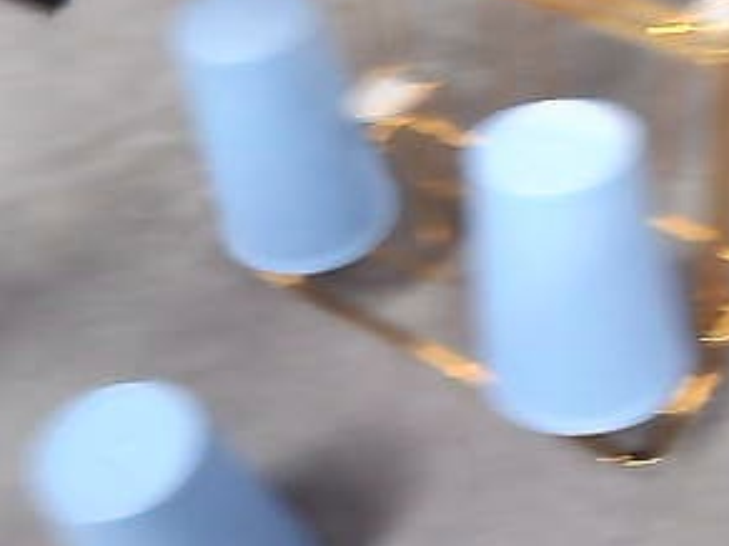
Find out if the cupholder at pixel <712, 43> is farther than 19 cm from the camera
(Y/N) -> Y
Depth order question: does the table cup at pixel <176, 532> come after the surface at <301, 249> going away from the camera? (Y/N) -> N
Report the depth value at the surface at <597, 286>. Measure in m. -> Roughly 0.390 m.
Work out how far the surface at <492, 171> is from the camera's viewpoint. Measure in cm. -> Roughly 38.7 cm.
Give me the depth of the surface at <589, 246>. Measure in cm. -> Roughly 38.1 cm.
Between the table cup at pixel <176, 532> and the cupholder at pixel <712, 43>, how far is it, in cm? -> Just about 24.2 cm.
